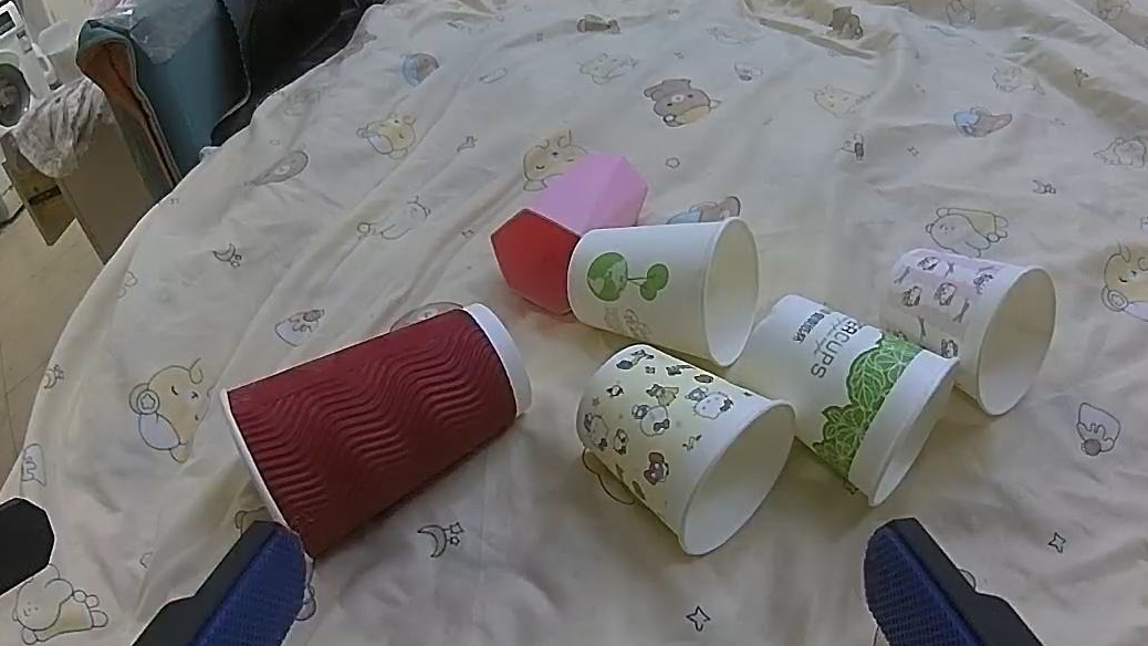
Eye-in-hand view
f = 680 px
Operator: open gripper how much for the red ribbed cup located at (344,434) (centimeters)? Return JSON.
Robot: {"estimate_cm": 6.7}
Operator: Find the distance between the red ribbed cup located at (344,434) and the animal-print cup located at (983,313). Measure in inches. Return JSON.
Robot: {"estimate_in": 10.6}
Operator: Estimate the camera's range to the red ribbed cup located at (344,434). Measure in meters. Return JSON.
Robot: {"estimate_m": 0.260}
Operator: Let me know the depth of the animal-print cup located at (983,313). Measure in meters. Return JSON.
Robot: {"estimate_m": 0.251}
